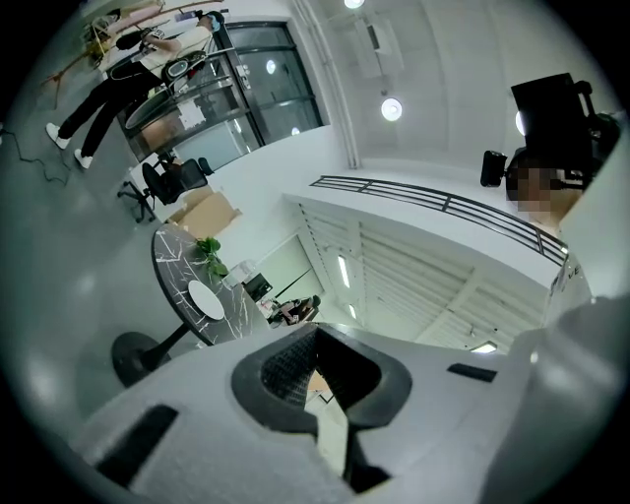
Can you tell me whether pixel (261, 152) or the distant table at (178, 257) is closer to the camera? the distant table at (178, 257)
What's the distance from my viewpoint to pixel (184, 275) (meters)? 0.393 meters
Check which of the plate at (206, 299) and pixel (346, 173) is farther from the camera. pixel (346, 173)
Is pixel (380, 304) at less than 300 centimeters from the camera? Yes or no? no
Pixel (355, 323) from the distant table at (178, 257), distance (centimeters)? 627.8 centimeters
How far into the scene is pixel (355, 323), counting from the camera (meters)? 5.574 meters
